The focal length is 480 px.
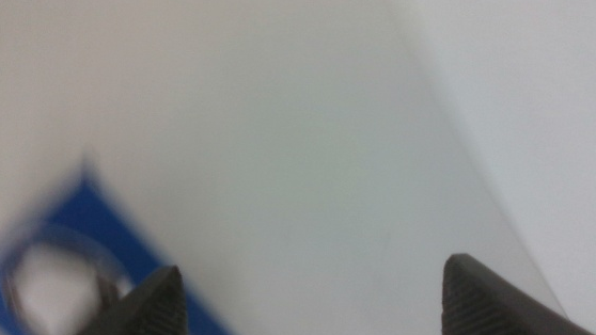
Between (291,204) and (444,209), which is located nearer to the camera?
(291,204)

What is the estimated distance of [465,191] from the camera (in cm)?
48.4

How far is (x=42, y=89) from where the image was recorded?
0.311 metres

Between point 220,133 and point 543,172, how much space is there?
0.296 metres

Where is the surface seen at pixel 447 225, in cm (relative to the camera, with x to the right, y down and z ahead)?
(14.7, 5.7, 47.2)

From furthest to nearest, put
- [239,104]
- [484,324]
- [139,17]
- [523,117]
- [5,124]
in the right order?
[523,117], [239,104], [139,17], [5,124], [484,324]

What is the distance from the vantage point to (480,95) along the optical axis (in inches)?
17.30

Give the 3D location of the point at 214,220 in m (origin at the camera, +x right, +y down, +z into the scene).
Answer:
(-0.062, 0.039, 0.361)

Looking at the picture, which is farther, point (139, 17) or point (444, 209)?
point (444, 209)

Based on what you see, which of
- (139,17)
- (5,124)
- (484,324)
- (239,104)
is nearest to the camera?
(484,324)

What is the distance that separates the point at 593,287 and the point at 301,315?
0.323m

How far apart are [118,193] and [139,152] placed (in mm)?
32

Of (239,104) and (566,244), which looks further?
(566,244)

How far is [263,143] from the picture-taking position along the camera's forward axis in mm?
383

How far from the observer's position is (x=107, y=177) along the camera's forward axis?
12.93 inches

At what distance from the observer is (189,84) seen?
356mm

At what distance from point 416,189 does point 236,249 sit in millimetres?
185

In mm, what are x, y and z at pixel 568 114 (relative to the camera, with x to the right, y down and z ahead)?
(217, -42, 384)

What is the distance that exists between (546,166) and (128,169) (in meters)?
0.357

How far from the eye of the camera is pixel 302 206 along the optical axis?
0.397 m

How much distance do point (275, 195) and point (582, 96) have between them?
24.8 centimetres

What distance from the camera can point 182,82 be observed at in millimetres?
354

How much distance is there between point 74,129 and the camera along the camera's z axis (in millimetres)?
320
